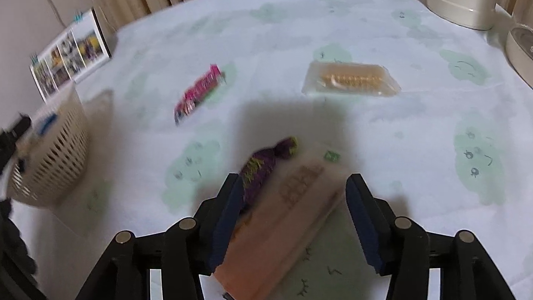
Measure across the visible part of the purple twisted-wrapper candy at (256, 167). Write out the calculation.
Actual size ≈ 1.8 cm
Edge pixels: (247, 160), (268, 177)
Apparent size = √((268 - 247)² + (177 - 160)²) = 27 px
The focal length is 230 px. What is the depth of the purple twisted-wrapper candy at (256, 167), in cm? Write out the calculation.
Depth = focal length · actual size / apparent size = 230 · 1.8 / 27 = 15.3 cm
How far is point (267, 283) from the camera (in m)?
0.101
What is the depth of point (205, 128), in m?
0.195
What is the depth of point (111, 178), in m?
0.171
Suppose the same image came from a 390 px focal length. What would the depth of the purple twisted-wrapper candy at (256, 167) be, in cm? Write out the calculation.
Depth = focal length · actual size / apparent size = 390 · 1.8 / 27 = 26.0 cm
